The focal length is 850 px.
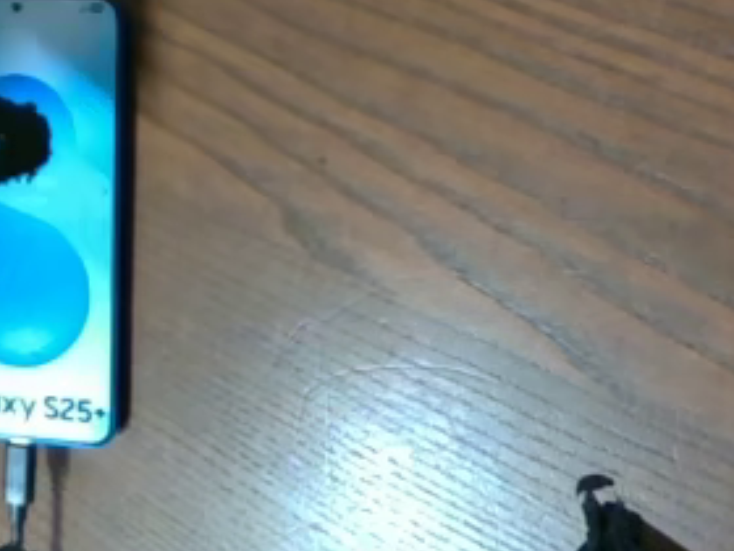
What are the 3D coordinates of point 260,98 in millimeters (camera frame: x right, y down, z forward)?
(-34, -55, 265)

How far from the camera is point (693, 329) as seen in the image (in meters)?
0.226

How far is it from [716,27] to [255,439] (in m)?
0.179

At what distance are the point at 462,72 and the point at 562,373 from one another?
8.8 centimetres

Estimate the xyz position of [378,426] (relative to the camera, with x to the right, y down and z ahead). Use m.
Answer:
(0.003, 0.046, 0.262)

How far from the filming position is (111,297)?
0.286m

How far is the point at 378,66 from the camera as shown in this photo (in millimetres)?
249

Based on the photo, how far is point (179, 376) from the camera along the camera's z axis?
0.289 meters

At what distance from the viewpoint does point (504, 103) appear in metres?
0.237

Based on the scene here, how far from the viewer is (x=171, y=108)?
10.94 inches

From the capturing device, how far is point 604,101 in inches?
8.97

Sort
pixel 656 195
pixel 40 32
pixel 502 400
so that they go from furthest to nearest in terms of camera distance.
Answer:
pixel 40 32 → pixel 502 400 → pixel 656 195

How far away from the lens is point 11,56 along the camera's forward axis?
27.8cm

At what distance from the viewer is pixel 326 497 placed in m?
0.272

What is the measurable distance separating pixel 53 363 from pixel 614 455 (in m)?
0.188

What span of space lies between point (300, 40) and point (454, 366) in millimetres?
108

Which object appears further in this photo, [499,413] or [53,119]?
[53,119]

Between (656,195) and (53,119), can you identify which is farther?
(53,119)

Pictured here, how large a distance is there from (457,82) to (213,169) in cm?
8.4

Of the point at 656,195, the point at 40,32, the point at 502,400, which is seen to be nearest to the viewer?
the point at 656,195

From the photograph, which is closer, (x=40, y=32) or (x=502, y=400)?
(x=502, y=400)

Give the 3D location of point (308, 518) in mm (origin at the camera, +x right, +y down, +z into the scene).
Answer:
(-20, 79, 276)

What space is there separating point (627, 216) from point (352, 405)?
0.098 meters
